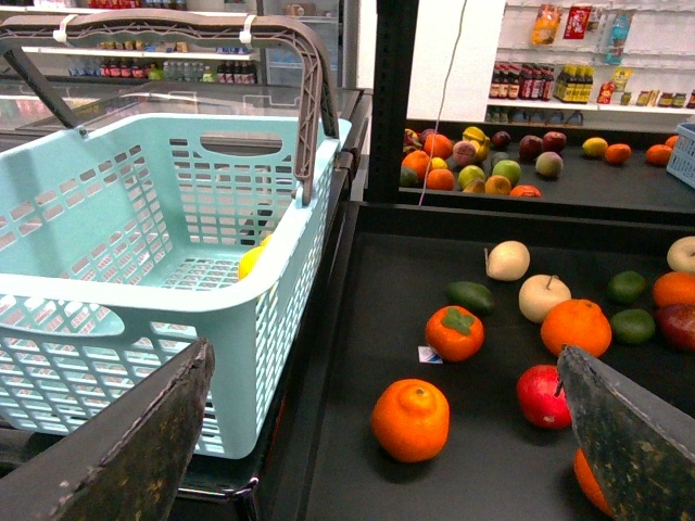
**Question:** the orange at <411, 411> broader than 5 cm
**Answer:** Yes.

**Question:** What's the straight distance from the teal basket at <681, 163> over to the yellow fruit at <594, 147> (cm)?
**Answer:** Straight line: 26.6 cm.

